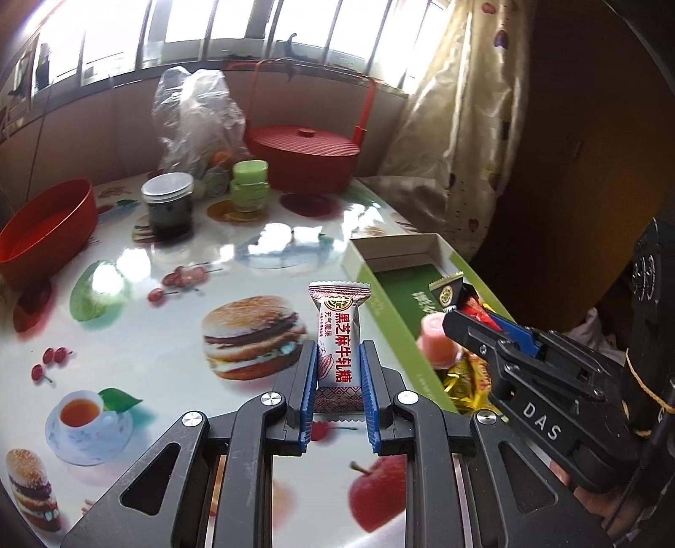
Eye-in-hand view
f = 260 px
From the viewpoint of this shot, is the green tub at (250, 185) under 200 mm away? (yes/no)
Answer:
No
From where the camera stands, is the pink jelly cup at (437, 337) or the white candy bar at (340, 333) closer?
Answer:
white candy bar
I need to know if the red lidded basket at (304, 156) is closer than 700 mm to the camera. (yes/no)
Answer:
Yes
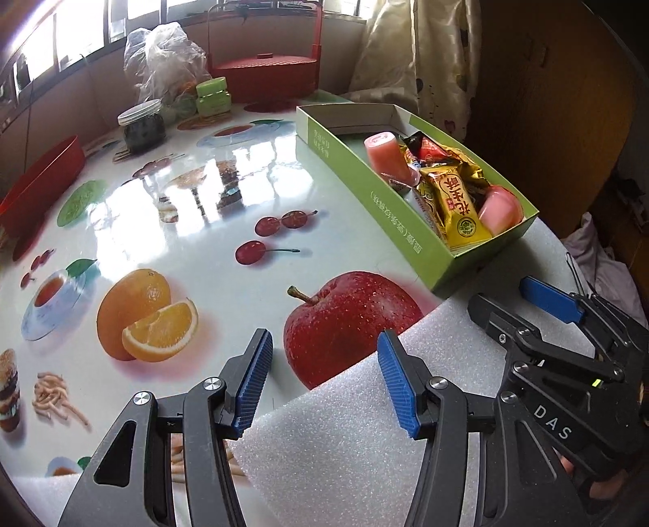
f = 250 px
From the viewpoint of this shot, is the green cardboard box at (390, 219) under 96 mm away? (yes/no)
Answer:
No
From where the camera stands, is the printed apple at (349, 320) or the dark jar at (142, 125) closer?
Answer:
printed apple
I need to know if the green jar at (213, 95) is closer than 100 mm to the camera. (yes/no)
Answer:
No
